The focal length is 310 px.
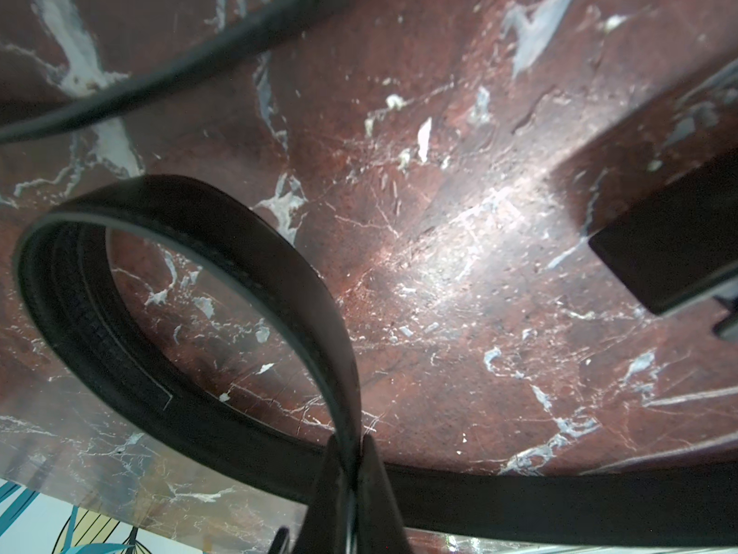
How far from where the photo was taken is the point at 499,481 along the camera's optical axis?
0.728 feet

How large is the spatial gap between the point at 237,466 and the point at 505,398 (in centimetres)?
17.3

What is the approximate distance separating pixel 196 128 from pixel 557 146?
0.387ft

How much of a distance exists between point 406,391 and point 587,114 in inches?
5.59

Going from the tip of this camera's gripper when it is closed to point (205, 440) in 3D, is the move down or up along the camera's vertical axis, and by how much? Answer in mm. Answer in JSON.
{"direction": "down", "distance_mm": 50}

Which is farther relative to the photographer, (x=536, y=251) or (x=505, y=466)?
(x=505, y=466)

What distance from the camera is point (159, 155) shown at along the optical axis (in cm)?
10.9

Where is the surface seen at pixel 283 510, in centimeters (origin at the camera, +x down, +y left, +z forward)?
(22.4, 8.9, 31.8)

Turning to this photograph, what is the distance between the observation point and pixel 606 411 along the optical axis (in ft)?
0.57

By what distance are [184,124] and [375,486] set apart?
11.8 centimetres

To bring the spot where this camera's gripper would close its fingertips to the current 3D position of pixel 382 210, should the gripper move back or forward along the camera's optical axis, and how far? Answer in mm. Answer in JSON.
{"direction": "forward", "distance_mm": 20}

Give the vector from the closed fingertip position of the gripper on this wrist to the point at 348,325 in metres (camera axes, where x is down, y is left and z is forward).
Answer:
(-0.027, 0.005, 0.057)

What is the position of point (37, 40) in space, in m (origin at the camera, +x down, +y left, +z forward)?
(-0.070, 0.105, 0.090)

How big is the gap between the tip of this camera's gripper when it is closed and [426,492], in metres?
0.16

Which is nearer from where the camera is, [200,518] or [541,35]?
[541,35]

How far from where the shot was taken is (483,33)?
84 mm

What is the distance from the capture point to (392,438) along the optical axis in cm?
21.2

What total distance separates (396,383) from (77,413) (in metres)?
0.27

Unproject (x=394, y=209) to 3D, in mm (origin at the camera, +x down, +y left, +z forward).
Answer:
(-23, -9, 115)

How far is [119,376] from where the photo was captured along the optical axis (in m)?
0.15

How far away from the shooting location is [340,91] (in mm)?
94

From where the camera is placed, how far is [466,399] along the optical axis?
178mm

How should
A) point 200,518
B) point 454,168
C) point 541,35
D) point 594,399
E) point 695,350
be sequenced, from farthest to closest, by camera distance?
point 200,518, point 594,399, point 695,350, point 454,168, point 541,35

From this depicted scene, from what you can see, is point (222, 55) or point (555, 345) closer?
point (222, 55)

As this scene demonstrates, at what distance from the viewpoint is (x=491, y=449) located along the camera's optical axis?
207mm

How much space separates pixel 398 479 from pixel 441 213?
192 mm

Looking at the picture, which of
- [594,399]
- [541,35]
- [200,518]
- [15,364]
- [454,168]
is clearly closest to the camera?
[541,35]
